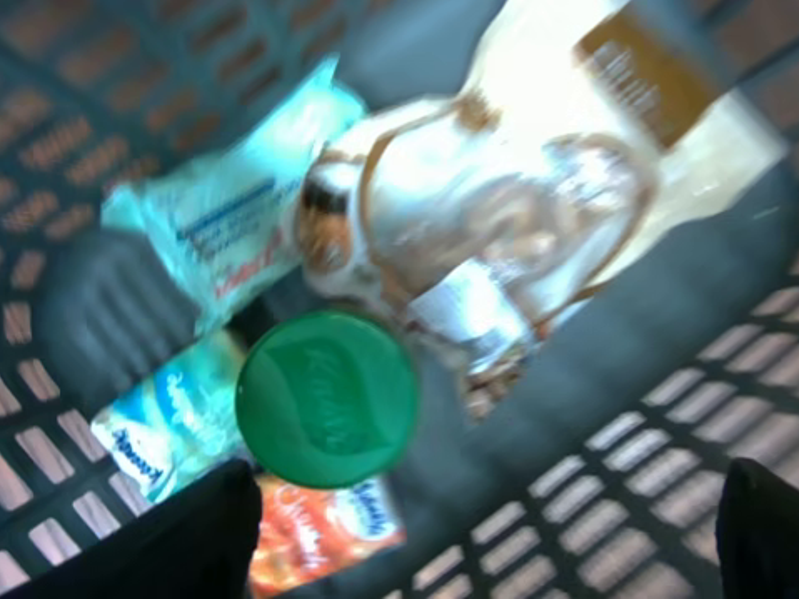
the basket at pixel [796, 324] from gripper fingertips = 21.6 centimeters
side shift to align with the tissue packet at pixel [211, 212] = 11.3 centimeters left
distance from camera to the tissue packet at pixel [211, 212] = 24.3 centimeters
